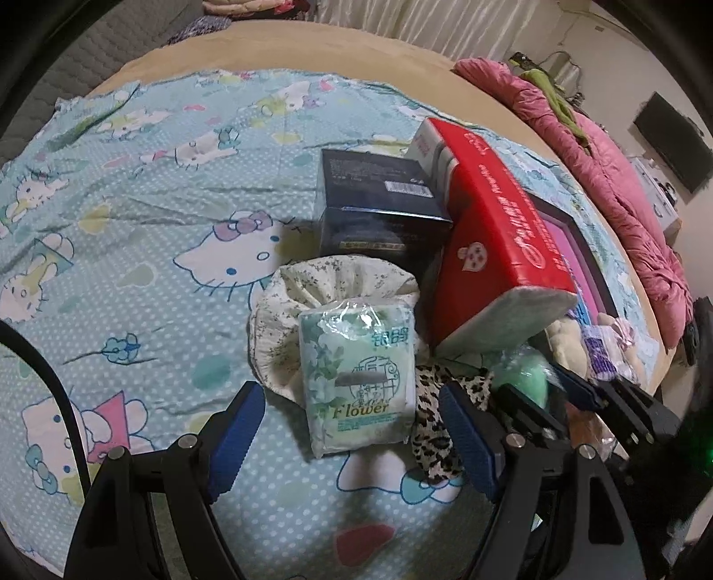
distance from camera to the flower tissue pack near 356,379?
0.124 m
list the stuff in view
Flower packet, dark box, red and white box, cream scrunchie, leopard print fabric, plush toys, pink quilt, Hello Kitty sheet, wall screen, gripper
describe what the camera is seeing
A gripper is over a bed with a blue Hello Kitty sheet, facing a small pile with a Flower packet, boxes, scrunchies and plush toys, with a pink quilt behind.
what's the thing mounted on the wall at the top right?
a flat black screen, looks like a TV
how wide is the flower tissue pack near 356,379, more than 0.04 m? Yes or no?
yes
